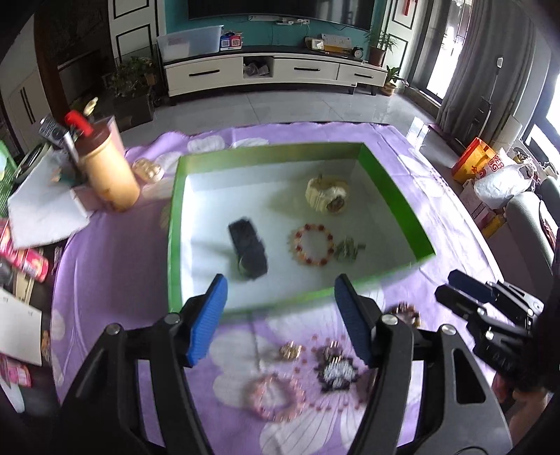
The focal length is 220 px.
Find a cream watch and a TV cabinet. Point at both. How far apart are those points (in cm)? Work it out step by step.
Cream watch: at (328, 194), depth ≈ 28.1 cm
TV cabinet: at (277, 72), depth ≈ 144.4 cm
Gap across the image ≈ 118.4 cm
Depth gap = 144.4 - 28.1 = 116.3 cm
Distance = √(gap across the image² + depth gap²) = √(118.4² + 116.3²) = 166.0 cm
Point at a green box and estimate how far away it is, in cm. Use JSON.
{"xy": [396, 196], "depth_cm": 25.7}
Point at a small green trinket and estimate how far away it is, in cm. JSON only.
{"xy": [347, 249], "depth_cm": 26.8}
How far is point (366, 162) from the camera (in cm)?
31.1
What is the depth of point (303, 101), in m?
1.542
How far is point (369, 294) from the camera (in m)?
0.243
